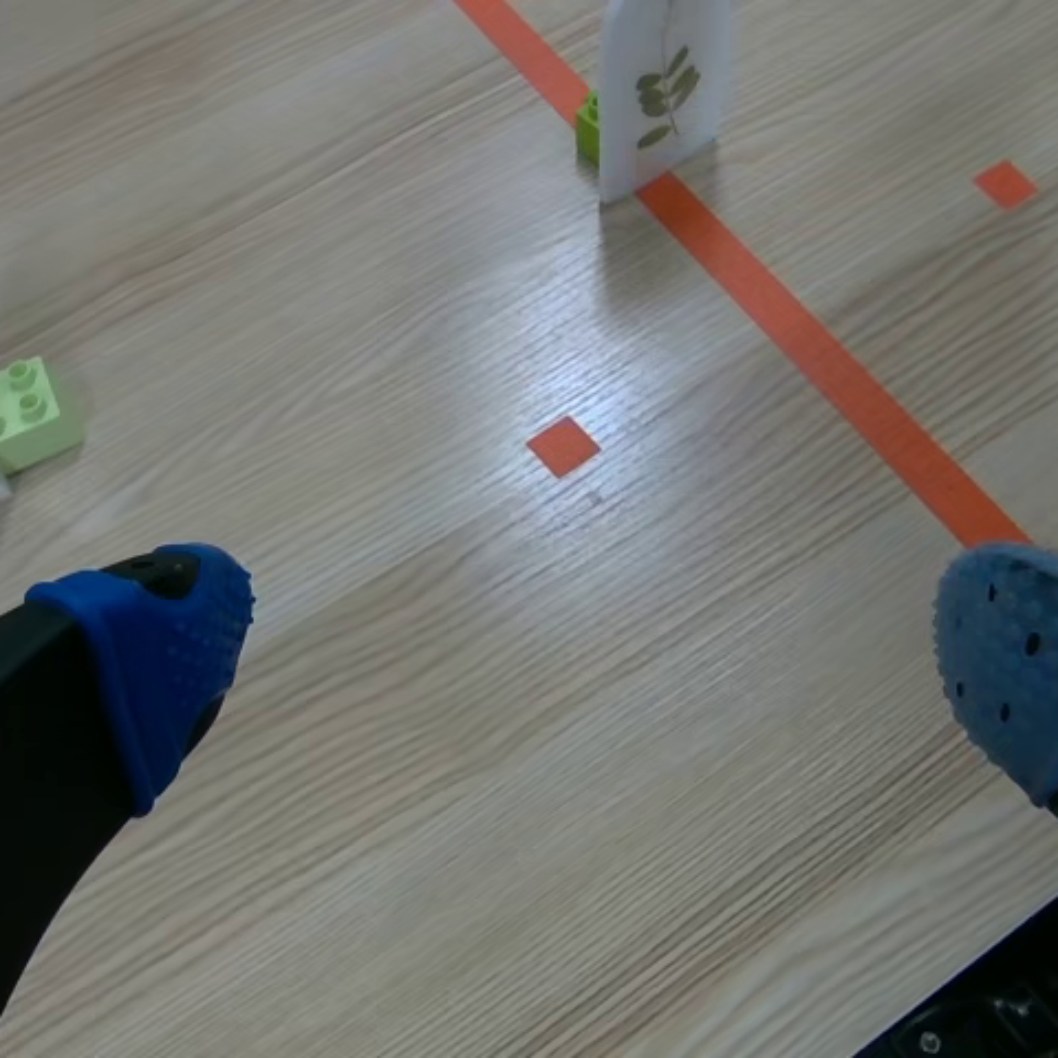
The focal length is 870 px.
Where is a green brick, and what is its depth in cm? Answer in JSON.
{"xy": [25, 424], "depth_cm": 32.4}
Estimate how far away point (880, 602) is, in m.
0.292
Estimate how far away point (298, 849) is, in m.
0.279
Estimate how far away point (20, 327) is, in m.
0.364
